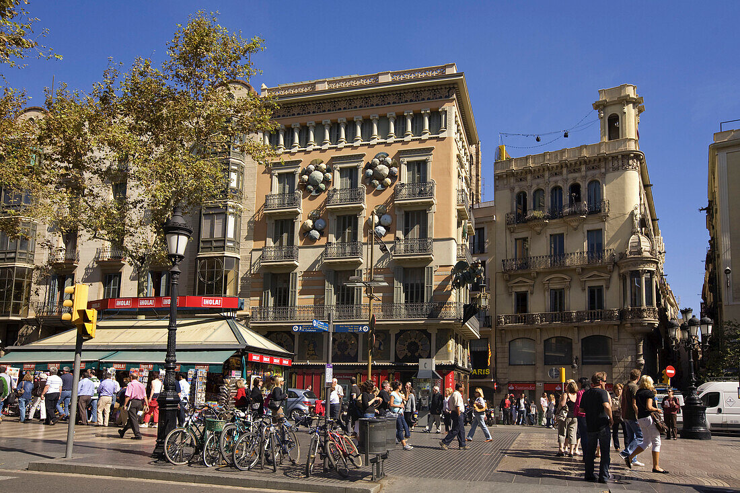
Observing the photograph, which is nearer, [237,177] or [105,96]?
[105,96]

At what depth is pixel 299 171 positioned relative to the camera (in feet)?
125

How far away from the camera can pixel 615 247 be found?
40844 mm

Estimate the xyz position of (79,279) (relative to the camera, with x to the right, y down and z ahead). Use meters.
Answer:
(-17.11, 1.94, 38.22)

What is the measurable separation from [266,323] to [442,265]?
33.7 ft

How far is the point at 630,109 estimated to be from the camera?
4309 centimetres

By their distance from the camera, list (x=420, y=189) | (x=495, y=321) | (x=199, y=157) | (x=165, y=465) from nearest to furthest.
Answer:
(x=165, y=465), (x=199, y=157), (x=420, y=189), (x=495, y=321)

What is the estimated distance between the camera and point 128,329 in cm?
2920

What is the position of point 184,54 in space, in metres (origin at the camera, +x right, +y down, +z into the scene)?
(-6.95, -7.22, 24.39)

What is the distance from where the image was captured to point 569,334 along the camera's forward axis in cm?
4119

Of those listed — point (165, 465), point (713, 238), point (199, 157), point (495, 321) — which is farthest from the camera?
point (713, 238)

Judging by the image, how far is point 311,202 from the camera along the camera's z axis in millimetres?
37750

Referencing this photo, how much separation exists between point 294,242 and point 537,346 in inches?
680

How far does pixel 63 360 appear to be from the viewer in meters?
27.2

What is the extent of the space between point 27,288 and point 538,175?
33.5 m

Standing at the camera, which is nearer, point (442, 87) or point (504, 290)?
point (442, 87)

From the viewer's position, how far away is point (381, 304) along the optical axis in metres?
35.1

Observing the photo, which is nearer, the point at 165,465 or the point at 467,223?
the point at 165,465

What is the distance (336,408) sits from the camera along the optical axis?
2038 cm

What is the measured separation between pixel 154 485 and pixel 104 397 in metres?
11.0

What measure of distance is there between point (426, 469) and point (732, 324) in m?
34.6

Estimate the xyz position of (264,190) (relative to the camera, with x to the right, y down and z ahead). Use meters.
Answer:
(-6.27, -3.30, 38.47)

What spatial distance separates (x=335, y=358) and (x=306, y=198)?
9423mm
